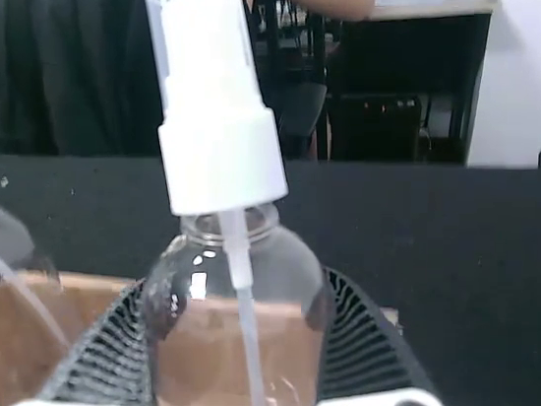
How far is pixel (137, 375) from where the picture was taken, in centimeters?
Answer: 8.4 cm or so.
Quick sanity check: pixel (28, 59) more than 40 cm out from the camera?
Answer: yes
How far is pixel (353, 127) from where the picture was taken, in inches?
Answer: I'd estimate 63.3 in.
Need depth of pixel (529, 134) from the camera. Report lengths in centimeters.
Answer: The camera is 155.4 cm from pixel (529, 134).
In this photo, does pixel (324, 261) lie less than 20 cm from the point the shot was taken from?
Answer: no
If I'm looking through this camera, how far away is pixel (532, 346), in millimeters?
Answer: Estimated at 186 mm.
